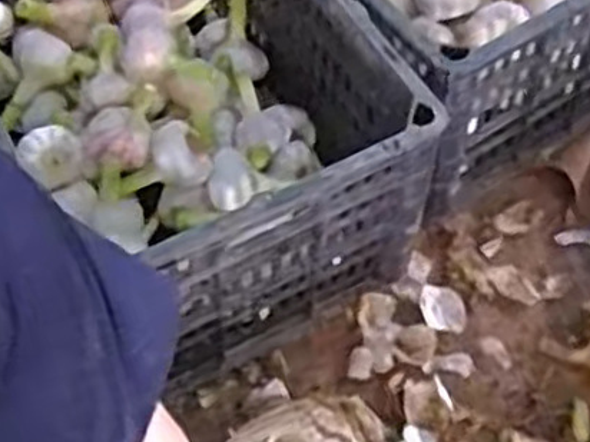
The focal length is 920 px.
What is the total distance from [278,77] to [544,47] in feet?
0.859

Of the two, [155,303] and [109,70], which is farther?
[109,70]

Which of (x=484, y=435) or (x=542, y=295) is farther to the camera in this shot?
(x=542, y=295)

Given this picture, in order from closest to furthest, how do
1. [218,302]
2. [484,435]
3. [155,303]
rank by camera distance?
[155,303] → [218,302] → [484,435]

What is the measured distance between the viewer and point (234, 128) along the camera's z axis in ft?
2.622

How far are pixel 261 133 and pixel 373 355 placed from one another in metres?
0.215

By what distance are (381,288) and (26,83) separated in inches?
14.57

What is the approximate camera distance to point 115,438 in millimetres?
536

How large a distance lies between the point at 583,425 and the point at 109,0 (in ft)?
1.870

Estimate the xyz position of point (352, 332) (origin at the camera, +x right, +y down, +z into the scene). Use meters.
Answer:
(0.051, 0.095, 0.822)

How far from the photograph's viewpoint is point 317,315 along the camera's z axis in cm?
81.4

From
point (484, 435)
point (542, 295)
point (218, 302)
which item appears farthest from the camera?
point (542, 295)

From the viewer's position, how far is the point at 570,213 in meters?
0.880

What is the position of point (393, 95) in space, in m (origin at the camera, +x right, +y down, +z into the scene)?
(0.078, -0.100, 0.723)

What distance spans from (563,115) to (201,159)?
0.367m

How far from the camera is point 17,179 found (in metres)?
0.439

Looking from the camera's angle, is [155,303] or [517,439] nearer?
[155,303]

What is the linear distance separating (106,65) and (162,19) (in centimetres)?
6.7

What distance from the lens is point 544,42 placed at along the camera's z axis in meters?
0.754

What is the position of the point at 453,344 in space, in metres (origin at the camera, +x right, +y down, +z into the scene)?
(0.139, 0.106, 0.823)

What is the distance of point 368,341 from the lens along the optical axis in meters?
0.820

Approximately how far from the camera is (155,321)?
21.98 inches

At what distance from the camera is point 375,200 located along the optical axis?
2.321 feet
